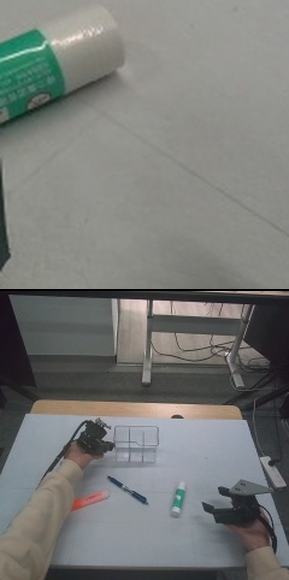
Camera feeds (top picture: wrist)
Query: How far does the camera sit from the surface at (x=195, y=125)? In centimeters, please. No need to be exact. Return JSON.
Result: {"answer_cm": 17}
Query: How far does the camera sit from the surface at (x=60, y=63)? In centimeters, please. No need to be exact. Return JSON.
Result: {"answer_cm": 16}
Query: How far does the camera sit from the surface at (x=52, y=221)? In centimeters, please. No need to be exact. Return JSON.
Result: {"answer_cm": 14}
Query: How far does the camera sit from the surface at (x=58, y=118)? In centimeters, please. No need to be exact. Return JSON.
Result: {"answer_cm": 17}
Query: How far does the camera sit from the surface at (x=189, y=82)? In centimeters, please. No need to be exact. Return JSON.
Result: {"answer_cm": 18}
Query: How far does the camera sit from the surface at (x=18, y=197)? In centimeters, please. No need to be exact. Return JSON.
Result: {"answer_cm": 15}
